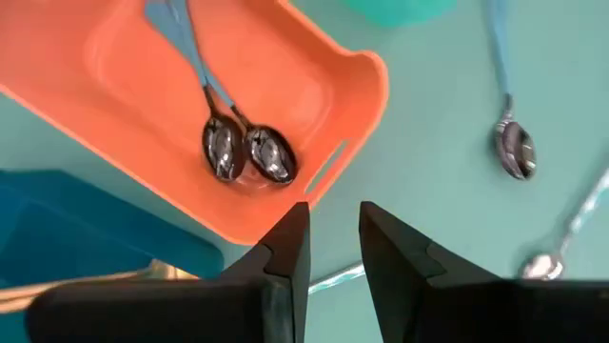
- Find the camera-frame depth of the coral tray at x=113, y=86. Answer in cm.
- About 23.7 centimeters.
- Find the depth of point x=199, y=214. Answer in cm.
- About 18.8 centimeters.
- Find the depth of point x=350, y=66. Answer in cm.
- About 20.6 centimeters.
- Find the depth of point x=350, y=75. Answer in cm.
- About 21.5 centimeters.
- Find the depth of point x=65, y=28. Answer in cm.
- About 20.4 centimeters.
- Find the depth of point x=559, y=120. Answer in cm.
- About 28.2 centimeters.
